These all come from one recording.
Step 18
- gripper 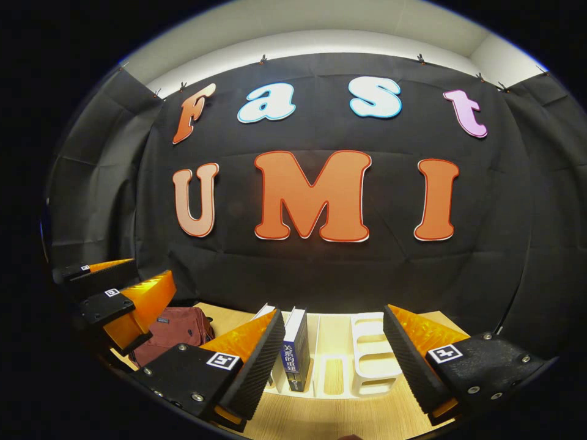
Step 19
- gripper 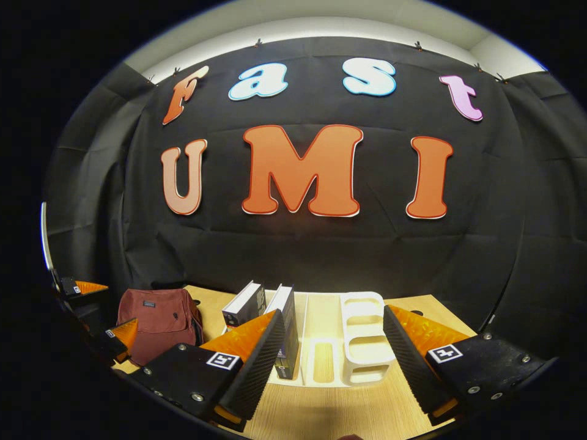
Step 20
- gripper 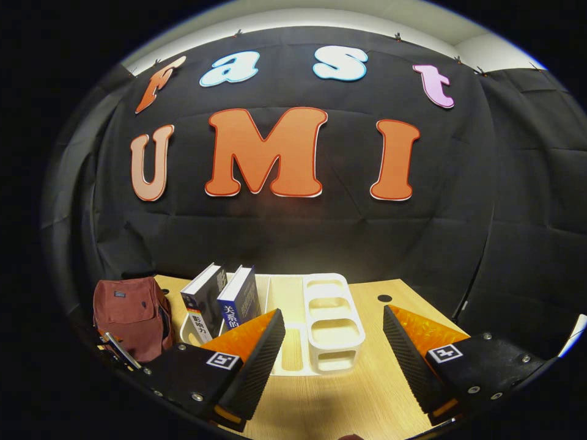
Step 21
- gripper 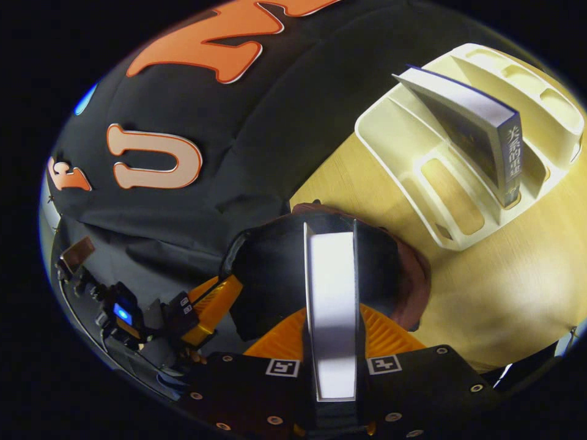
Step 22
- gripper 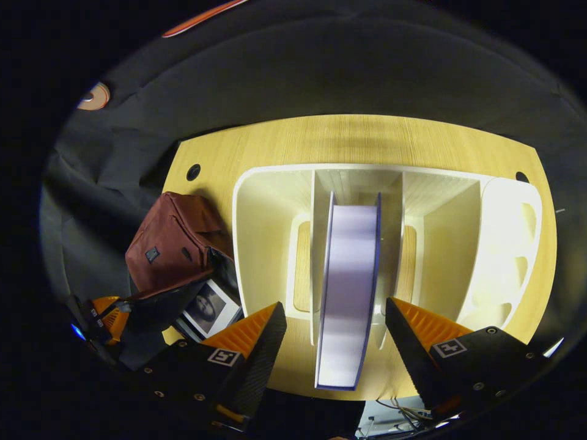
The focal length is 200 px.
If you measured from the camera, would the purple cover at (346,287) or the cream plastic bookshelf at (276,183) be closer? the purple cover
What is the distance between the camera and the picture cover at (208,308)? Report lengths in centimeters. 35.1 cm
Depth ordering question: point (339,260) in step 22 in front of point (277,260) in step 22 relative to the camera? yep
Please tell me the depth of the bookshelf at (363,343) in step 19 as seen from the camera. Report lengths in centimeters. 28.5 cm
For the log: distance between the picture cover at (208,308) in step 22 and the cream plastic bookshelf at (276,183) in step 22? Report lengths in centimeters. 33.1 cm
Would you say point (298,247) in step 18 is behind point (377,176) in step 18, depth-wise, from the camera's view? yep
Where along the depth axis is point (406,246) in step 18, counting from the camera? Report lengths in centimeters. 53.0 cm
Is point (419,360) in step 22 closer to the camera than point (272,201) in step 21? yep
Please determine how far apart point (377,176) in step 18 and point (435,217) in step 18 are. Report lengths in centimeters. 23.6 cm
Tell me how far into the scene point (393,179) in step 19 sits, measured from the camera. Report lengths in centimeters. 50.2 cm
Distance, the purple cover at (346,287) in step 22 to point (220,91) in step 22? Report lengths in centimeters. 37.0 cm
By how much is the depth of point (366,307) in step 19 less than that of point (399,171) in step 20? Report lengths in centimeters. 14.0 cm
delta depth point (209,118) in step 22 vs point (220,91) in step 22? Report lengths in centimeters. 12.1 cm
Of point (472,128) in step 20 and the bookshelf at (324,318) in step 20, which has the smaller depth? the bookshelf at (324,318) in step 20
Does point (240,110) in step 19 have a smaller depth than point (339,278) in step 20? nope
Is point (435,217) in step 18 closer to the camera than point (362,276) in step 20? yep
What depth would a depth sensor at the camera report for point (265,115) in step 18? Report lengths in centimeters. 61.1 cm
